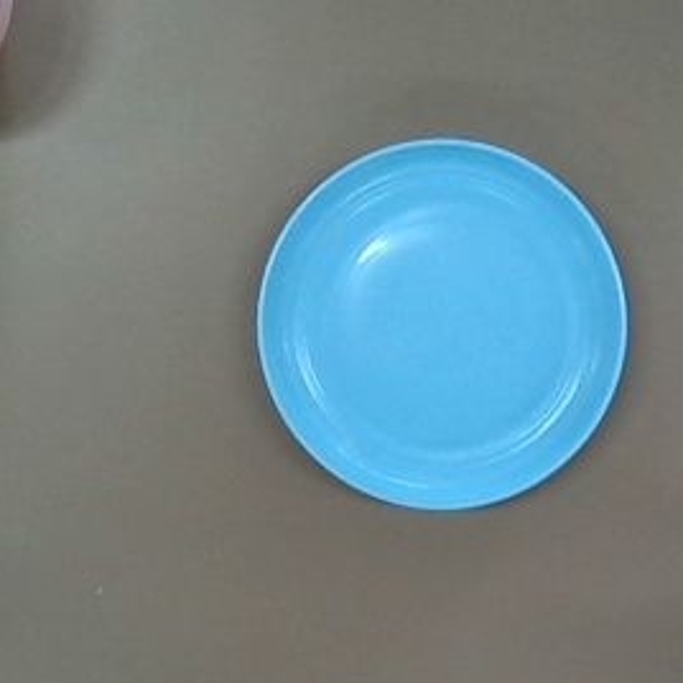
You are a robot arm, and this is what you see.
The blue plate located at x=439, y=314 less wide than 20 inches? yes
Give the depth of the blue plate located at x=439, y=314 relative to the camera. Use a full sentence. The blue plate located at x=439, y=314 has a depth from the camera of 21.6 inches.
